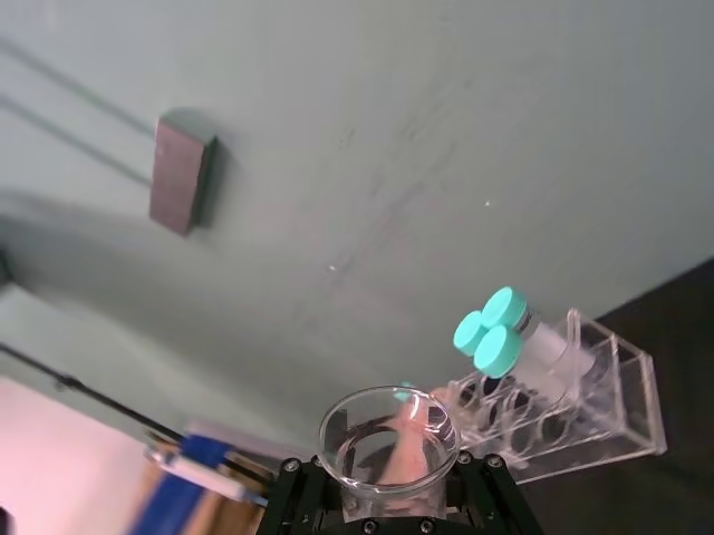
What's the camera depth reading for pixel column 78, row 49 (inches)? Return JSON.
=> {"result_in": 27.8}
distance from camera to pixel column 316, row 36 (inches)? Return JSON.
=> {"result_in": 22.8}
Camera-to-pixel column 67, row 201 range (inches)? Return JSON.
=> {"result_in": 39.7}
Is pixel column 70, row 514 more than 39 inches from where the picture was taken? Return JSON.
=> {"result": true}
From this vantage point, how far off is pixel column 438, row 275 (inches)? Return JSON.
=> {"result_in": 31.9}
